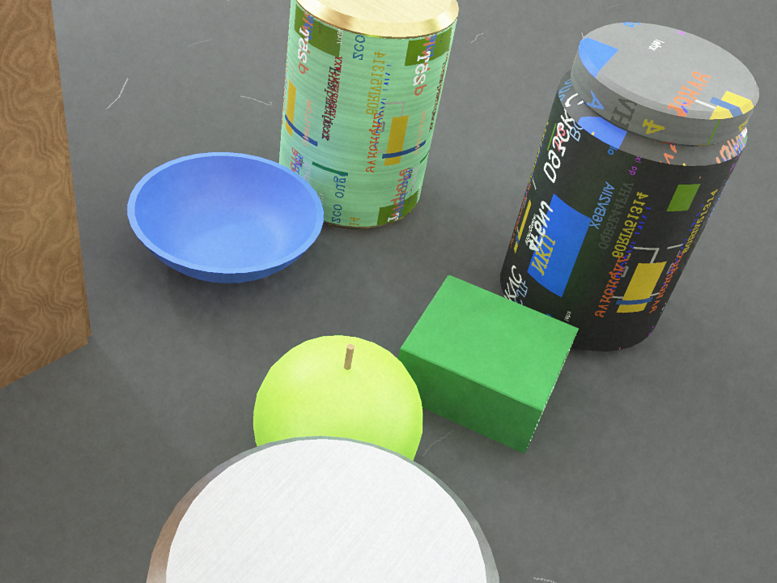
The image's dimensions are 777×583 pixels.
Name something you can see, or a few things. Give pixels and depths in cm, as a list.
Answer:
- bowl (225, 216): 42.5 cm
- block (486, 361): 34.7 cm

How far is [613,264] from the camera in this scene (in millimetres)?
358

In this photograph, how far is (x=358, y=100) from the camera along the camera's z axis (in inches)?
15.15

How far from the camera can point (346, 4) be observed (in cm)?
37.2

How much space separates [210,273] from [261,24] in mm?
268

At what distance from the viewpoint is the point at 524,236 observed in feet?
1.263

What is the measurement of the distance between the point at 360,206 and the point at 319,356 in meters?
0.139

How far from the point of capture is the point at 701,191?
13.27 inches

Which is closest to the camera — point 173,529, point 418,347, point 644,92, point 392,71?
point 173,529

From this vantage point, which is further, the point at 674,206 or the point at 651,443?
the point at 651,443

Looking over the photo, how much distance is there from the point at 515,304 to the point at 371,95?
0.109 metres

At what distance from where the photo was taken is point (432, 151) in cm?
49.9

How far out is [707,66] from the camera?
0.341 meters

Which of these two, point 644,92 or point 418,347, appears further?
point 418,347

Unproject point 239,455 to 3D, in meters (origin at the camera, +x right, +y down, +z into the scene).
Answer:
(-0.034, 0.038, 0.204)

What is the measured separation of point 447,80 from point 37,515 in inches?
14.45

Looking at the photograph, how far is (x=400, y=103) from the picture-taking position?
1.278ft

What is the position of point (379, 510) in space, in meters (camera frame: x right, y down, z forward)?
(-0.002, 0.048, 0.195)
